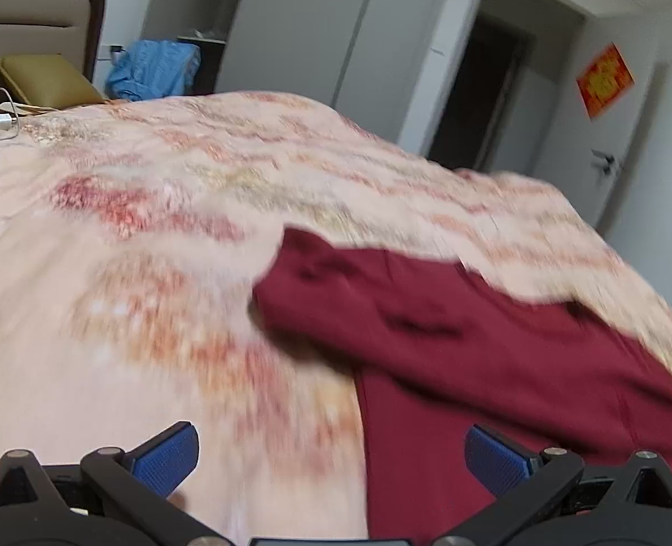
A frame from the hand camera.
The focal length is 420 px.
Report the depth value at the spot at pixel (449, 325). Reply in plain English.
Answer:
329 millimetres.
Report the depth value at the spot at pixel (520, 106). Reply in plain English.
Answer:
3530 millimetres.
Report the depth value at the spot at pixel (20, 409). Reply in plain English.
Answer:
149 millimetres.
